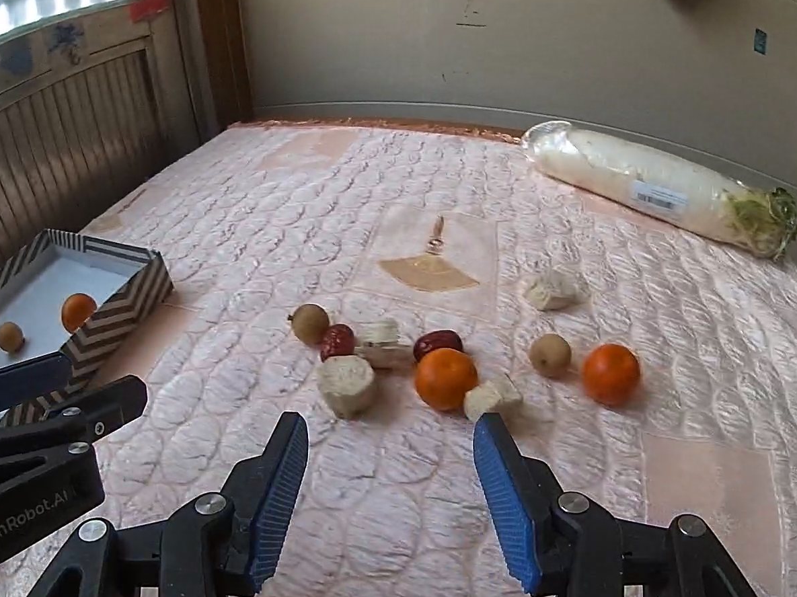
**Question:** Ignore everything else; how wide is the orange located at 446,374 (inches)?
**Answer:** 1

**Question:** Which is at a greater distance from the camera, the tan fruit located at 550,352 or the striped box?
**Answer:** striped box

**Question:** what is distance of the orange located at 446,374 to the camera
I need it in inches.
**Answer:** 8

